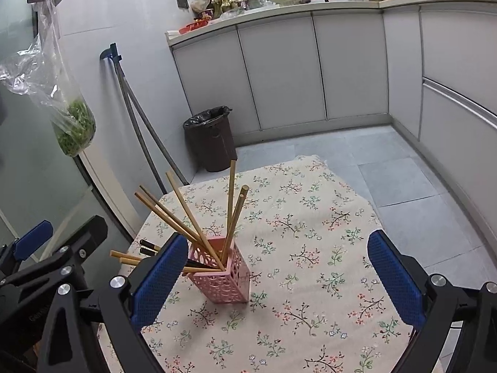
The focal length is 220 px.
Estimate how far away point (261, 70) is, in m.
1.137
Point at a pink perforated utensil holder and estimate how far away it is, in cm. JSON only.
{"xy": [230, 285], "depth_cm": 30.1}
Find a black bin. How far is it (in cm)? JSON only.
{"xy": [208, 132], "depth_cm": 108.3}
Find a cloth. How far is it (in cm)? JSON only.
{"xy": [319, 332], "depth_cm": 26.7}
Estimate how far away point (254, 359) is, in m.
0.244
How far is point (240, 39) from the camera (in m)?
1.035
